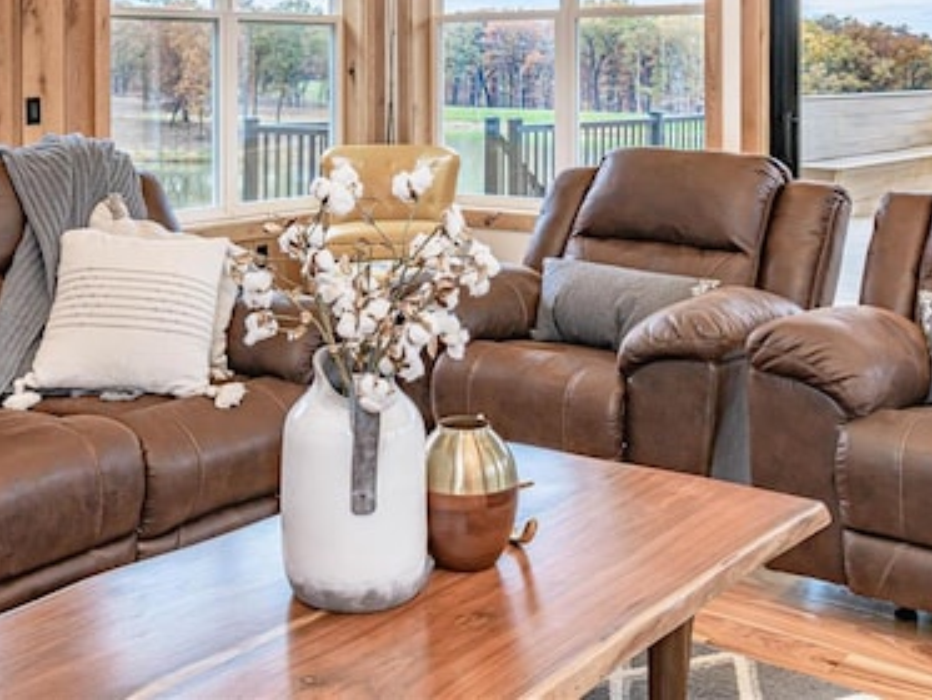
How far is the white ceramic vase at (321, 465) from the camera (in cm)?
193.8
